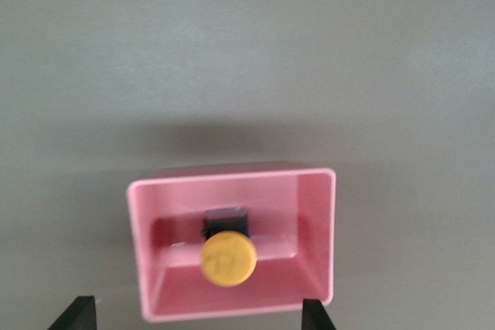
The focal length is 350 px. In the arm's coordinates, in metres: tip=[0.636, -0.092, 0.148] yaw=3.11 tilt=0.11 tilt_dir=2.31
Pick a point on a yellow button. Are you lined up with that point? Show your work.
Yellow button: at (228, 255)
Spot straight below the gripper: (198, 213)
Offset right in the image ≈ 0.019 m
Offset up in the image ≈ -0.006 m
Image right, in the arm's axes = (cos(yaw), sin(yaw)) = (cos(3.11), sin(3.11)) = (-1.000, 0.032)
Image up, in the arm's axes = (-sin(yaw), cos(yaw)) = (-0.032, -1.000)
Move = offset right * image right + offset up * image up = 0.019 * (-1.000, 0.032) + (-0.006) * (-0.032, -1.000) = (-0.019, 0.007) m
Target = tip + move = (0.636, -0.092) + (-0.019, 0.007) = (0.617, -0.085) m
Distance to move = sqrt((-0.019)^2 + 0.007^2) = 0.02025 m
Lined up (within 0.02 m)? 0.02025 >= 0.02, so no
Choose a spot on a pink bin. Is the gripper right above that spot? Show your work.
Pink bin: at (286, 197)
Spot straight below the gripper: (198, 213)
Offset right in the image ≈ 0.081 m
Offset up in the image ≈ 0.013 m
Image right, in the arm's axes = (cos(yaw), sin(yaw)) = (cos(3.11), sin(3.11)) = (-1.000, 0.032)
Image up, in the arm's axes = (-sin(yaw), cos(yaw)) = (-0.032, -1.000)
Move = offset right * image right + offset up * image up = 0.081 * (-1.000, 0.032) + 0.013 * (-0.032, -1.000) = (-0.081, -0.010) m
Target = tip + move = (0.636, -0.092) + (-0.081, -0.010) = (0.555, -0.102) m
Distance to move = sqrt((-0.081)^2 + (-0.010)^2) = 0.082 m
Lined up (within 0.02 m)? 0.082 >= 0.02, so no
